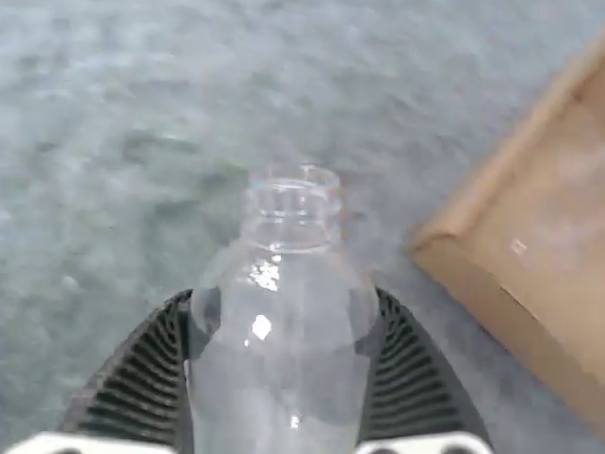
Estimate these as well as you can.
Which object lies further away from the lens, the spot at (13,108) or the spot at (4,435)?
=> spot at (13,108)
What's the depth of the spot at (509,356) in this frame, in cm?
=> 24.3
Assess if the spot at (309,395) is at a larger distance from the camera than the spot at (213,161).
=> no
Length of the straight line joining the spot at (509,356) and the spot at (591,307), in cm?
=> 7.1
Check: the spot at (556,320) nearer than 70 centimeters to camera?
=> yes
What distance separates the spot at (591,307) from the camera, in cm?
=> 27.3
